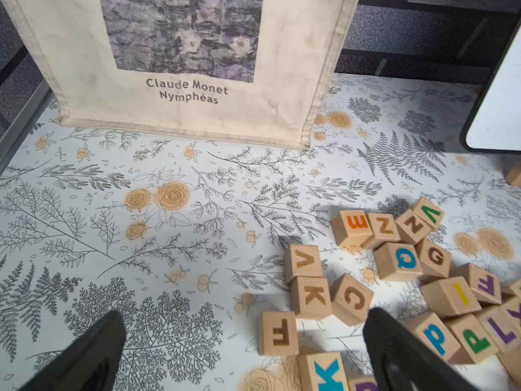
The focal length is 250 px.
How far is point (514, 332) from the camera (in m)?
0.226
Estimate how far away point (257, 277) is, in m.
0.263
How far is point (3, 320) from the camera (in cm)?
22.2
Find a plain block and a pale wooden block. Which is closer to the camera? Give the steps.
Plain block: pixel (352, 296), depth ≈ 23.2 cm
Pale wooden block: pixel (278, 342), depth ≈ 20.6 cm
Comparison: 20.6 < 23.2
Closer to the camera: pale wooden block
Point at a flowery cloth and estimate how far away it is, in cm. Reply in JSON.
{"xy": [151, 227], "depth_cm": 28.3}
